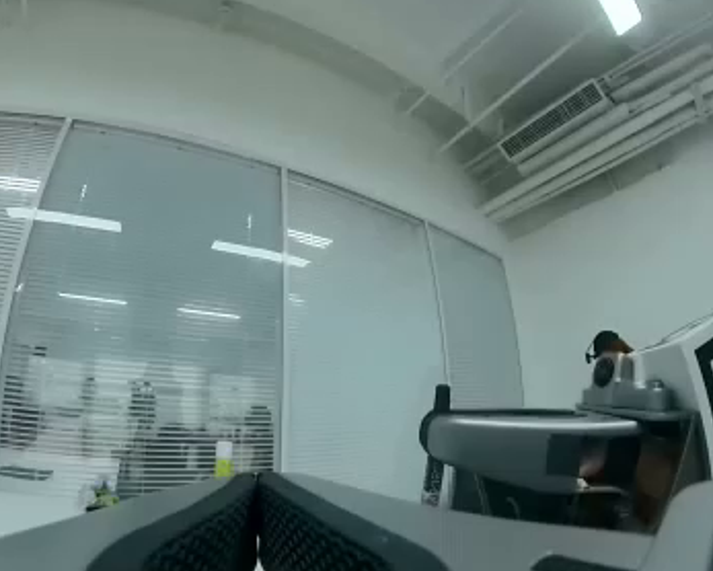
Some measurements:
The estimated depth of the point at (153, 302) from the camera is 96.0 centimetres.
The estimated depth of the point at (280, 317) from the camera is 129.1 centimetres.
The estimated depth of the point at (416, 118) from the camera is 286.6 centimetres.
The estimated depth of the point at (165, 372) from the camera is 90.8 centimetres.
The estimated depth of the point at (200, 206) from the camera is 122.0 centimetres.
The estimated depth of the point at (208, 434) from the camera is 93.5 centimetres.
